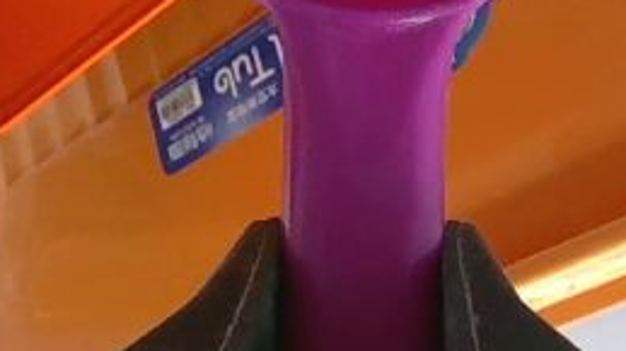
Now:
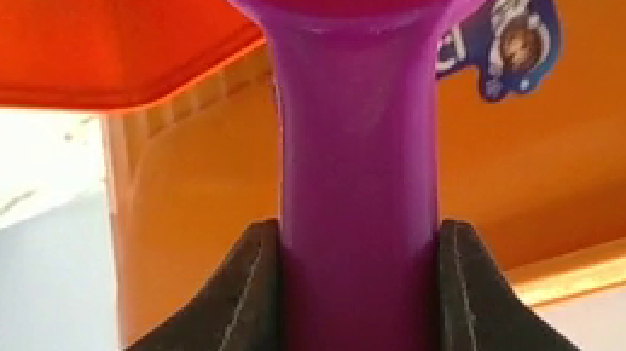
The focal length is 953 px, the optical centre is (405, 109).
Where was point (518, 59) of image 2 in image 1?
hidden
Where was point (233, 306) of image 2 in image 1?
on the gripper
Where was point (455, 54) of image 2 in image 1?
hidden
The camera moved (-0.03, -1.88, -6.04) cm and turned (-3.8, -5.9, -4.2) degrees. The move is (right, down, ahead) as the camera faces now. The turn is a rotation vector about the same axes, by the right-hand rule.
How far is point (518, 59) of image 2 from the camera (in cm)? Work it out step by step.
Same point in image 1: hidden, so can't triangulate
Depth by eye ≈ 29.5 cm
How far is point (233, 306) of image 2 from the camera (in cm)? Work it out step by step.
Same point in image 1: it moves with the camera, so can't triangulate
Depth by eye ≈ 10.5 cm
